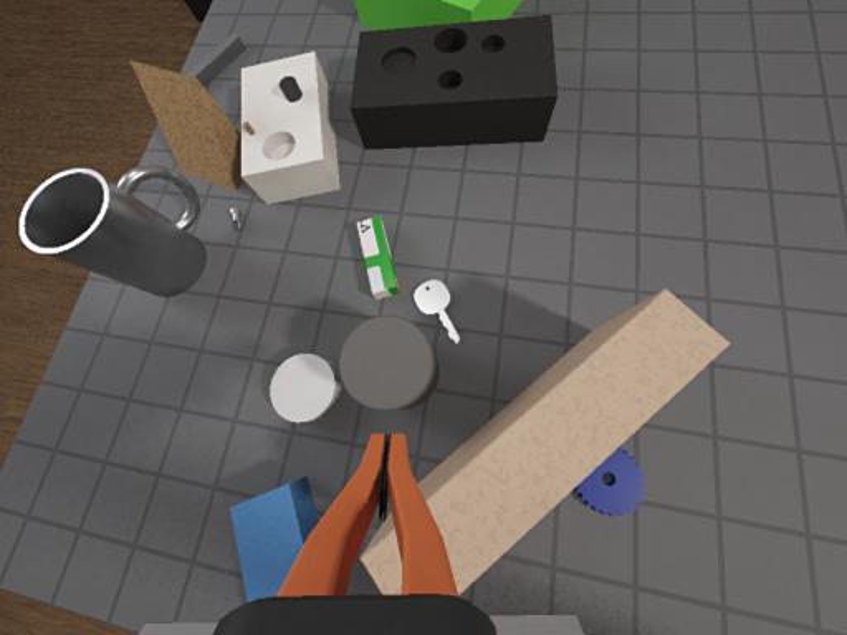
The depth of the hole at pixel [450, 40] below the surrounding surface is 1.9 cm.
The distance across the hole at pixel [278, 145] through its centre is 3.1 cm.
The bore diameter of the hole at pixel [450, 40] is 3.0 cm.
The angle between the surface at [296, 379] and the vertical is 90°.
